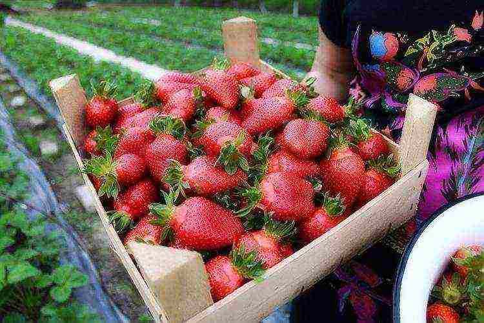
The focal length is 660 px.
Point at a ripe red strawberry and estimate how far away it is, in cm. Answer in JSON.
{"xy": [197, 222], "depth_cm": 43.0}
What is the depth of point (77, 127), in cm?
53.8
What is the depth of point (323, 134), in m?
0.476
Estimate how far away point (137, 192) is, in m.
0.478
